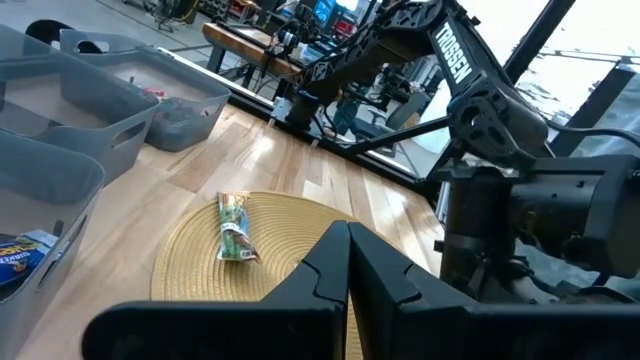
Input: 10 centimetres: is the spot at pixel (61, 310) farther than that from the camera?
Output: yes
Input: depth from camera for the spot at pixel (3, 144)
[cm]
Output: 24.6 centimetres.
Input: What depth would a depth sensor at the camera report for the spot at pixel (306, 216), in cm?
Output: Roughly 44.3 centimetres.
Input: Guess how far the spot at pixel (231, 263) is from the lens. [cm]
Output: 30.8 centimetres from the camera.
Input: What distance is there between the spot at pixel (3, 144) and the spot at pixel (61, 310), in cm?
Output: Straight line: 14.1 centimetres.
